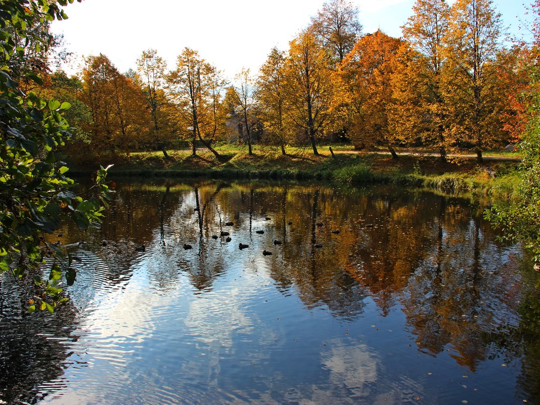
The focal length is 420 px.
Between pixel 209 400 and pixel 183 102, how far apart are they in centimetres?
4138

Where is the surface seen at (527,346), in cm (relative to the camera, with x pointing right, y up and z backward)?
(493, -276, -807)

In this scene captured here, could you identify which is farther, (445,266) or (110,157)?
(110,157)

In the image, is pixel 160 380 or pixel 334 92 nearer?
pixel 160 380

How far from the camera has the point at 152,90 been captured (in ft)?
160

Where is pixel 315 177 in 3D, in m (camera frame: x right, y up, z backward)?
(3.96, 2.18, -36.71)

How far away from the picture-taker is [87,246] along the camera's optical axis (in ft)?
50.5

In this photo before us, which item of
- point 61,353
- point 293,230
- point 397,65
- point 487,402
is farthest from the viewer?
point 397,65

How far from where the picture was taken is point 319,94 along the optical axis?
4002 cm

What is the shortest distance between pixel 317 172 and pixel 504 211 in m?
27.1

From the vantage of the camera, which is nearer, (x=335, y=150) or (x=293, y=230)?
(x=293, y=230)

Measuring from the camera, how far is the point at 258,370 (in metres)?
7.44

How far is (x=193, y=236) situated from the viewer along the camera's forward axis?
56.7ft

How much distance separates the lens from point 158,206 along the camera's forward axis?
24.6 metres

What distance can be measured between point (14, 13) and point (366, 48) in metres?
37.3

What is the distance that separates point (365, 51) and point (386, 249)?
27777 mm

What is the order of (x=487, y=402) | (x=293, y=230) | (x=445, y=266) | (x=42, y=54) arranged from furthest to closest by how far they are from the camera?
1. (x=42, y=54)
2. (x=293, y=230)
3. (x=445, y=266)
4. (x=487, y=402)

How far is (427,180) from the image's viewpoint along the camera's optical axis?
30791 mm

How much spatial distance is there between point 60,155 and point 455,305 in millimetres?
9131

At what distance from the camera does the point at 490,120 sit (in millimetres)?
29142

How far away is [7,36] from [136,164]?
4219cm

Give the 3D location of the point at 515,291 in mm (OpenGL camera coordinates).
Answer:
(6224, -2246, -10641)

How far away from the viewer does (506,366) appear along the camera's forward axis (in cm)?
742
